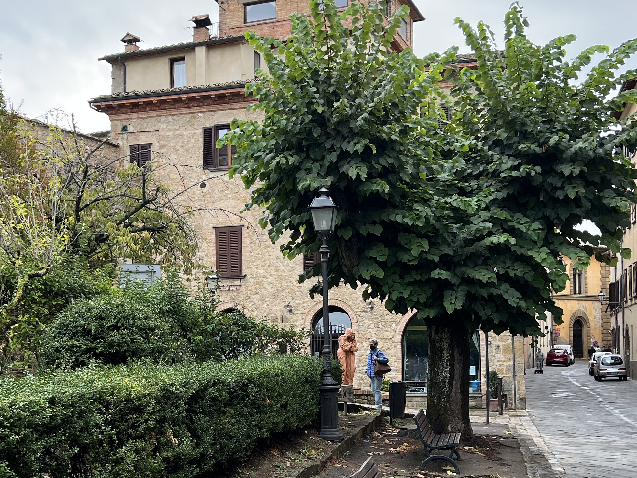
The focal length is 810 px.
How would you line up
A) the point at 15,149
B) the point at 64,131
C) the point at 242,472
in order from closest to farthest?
the point at 242,472 < the point at 64,131 < the point at 15,149

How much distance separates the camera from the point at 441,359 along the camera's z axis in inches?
562

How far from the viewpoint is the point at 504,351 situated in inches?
1057

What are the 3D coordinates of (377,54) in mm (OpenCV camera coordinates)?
(904, -2864, 13204)

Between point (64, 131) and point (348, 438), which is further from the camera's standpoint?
point (64, 131)

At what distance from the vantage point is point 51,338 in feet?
30.2

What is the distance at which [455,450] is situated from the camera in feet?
38.8

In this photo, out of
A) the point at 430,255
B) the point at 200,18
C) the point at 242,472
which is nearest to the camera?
the point at 242,472

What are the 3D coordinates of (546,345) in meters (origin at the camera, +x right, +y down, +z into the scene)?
(20.74, 9.89, 75.51)

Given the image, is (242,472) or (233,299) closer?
(242,472)

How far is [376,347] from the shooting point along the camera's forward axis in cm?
2245

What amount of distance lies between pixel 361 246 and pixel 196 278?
1280cm

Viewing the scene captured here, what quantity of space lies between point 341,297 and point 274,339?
1245 cm

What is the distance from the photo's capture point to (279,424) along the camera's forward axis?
10293mm

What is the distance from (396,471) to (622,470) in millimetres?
4462

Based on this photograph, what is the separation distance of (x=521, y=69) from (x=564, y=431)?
966 centimetres

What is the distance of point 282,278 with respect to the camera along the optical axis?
2978cm

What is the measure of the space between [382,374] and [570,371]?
37456 millimetres

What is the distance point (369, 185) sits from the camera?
11.6 meters

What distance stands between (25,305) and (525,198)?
799 centimetres

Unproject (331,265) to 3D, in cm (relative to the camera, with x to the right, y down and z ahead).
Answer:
(20, 44, 1345)

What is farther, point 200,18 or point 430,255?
point 200,18

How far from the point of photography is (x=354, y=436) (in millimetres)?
13353
